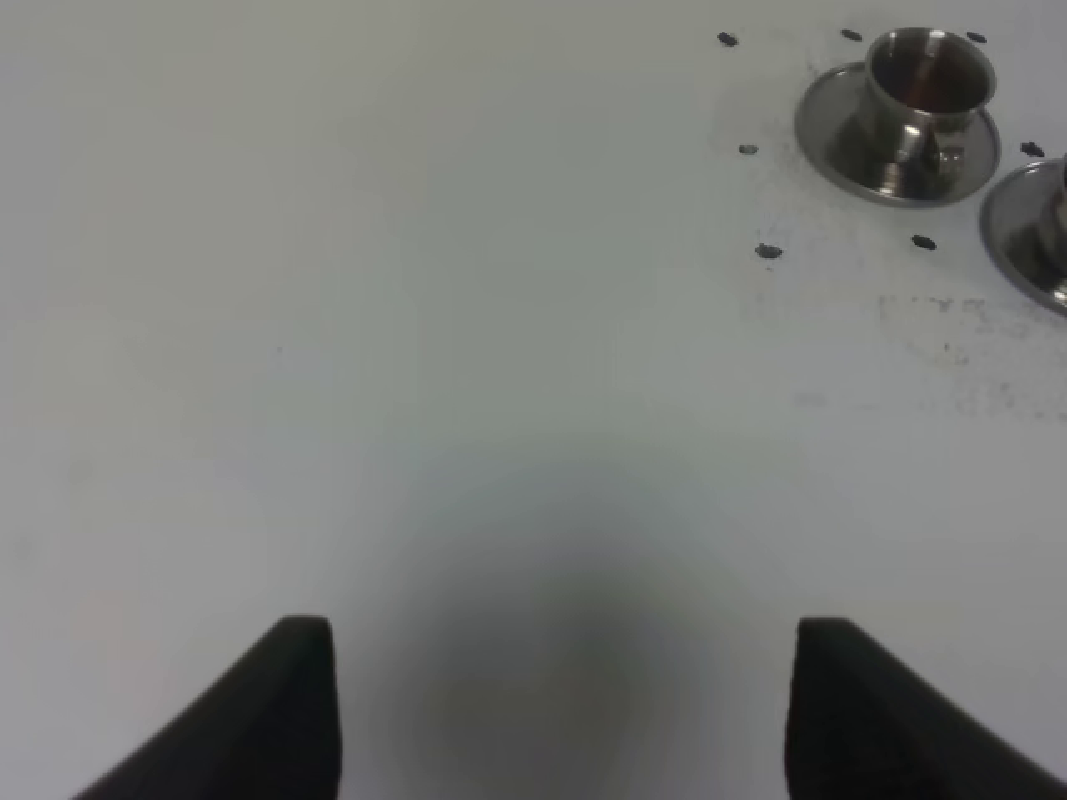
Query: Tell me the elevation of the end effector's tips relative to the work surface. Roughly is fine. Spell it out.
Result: two hundred seven millimetres
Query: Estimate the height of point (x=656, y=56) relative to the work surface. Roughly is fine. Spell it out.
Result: zero millimetres
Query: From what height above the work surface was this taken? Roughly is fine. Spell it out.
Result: three hundred twenty-seven millimetres
